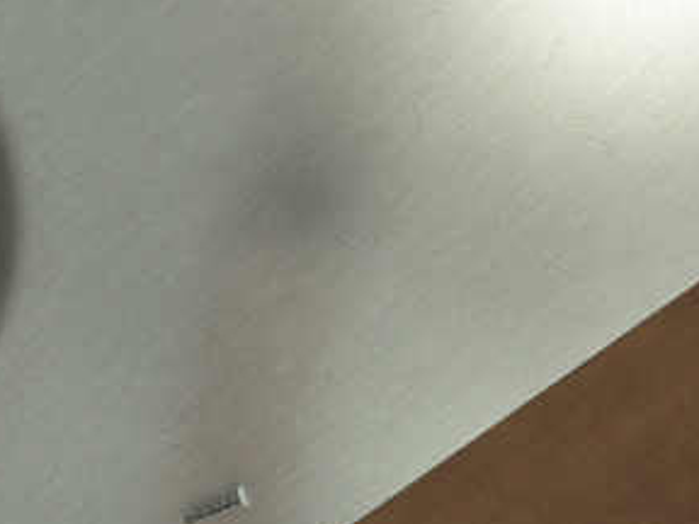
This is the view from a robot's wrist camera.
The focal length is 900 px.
For this image, determine the depth of the bolt seen at <217, 508>. Tell me briefly. About 0.372 m from the camera.
how much further is the spot at pixel <496, 430> than the spot at pixel <299, 391> from the cam
Answer in a sentence. It's 0.718 m deeper.
The spot at pixel <506, 255> is how far from the camera? Tell me briefly. 0.361 m from the camera.
